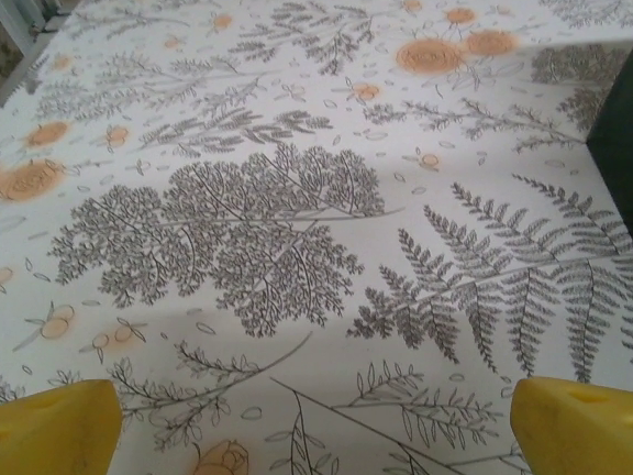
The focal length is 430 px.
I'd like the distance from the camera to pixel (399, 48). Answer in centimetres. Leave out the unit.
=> 27.6
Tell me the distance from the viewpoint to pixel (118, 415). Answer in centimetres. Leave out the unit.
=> 9.6
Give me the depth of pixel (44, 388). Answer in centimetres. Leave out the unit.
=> 16.0
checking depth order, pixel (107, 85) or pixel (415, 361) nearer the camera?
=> pixel (415, 361)
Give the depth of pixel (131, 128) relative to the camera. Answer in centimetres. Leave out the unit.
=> 25.2
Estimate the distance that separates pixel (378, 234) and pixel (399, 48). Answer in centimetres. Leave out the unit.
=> 15.2
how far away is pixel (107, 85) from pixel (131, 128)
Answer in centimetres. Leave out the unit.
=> 5.6
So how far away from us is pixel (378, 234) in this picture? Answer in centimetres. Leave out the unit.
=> 18.8
